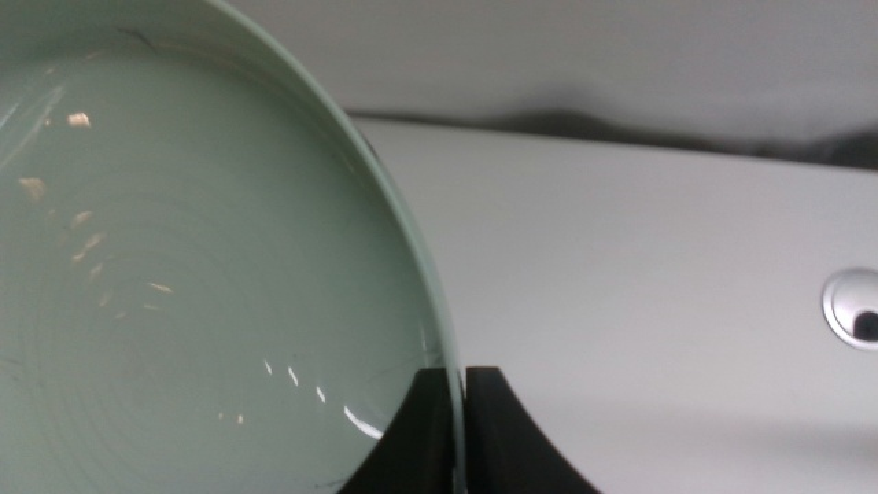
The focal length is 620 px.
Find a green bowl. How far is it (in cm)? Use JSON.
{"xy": [180, 275], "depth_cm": 14.5}
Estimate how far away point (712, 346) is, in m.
0.429
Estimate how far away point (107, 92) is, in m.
0.150
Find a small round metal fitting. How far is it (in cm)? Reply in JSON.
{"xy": [855, 305], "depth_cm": 43.1}
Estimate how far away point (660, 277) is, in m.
0.447
